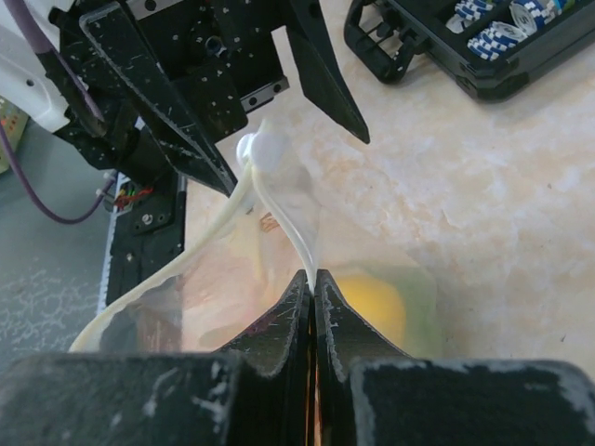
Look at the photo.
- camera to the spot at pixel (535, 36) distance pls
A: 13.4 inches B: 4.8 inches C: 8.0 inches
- A
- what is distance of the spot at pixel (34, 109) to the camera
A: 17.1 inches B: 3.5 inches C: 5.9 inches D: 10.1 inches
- A
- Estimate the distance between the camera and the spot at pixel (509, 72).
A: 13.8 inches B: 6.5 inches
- A
